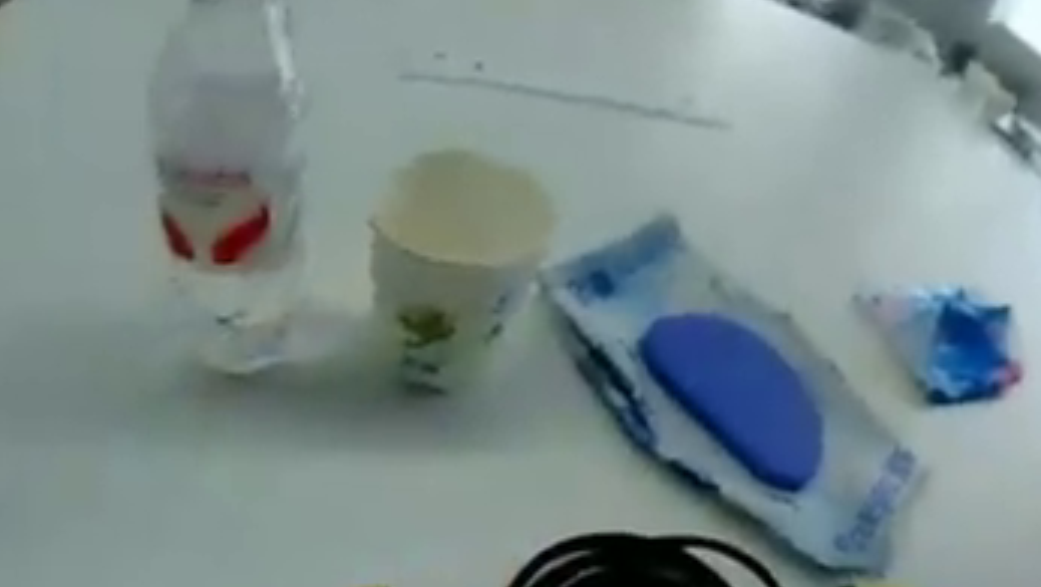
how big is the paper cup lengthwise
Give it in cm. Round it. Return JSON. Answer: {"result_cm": 9}
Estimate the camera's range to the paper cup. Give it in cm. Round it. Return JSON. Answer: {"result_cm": 24}
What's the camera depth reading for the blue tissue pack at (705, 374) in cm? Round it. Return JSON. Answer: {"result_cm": 31}
